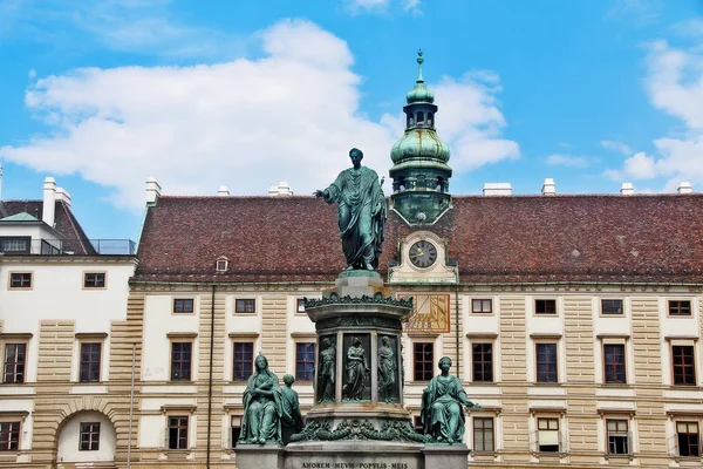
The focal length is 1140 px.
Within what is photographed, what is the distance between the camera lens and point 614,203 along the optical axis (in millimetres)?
56500

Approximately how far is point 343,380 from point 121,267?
3427cm

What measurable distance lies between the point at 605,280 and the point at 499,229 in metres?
6.07

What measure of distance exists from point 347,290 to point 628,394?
107 feet

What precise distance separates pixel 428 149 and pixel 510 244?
24.7 ft

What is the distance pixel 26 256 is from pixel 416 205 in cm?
1883

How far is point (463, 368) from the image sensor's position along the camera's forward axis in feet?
168

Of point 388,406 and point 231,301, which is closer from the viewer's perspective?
point 388,406

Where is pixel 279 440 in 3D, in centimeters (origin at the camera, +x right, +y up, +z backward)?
(-130, -372, -2062)

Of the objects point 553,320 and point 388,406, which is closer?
point 388,406

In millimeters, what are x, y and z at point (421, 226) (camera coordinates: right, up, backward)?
(3402, 372, -55594)

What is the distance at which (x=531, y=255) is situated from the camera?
175ft

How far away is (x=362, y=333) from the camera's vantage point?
67.6 ft

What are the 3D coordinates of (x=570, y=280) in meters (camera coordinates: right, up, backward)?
(9.91, -2.10, -51.66)

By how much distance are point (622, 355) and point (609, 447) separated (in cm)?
410

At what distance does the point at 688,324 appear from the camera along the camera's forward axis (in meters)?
51.1

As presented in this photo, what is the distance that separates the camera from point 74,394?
169ft

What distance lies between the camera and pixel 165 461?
50.8 meters

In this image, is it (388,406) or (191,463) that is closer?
(388,406)

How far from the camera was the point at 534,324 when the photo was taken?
51.4 meters

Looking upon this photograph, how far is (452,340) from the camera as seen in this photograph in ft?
169
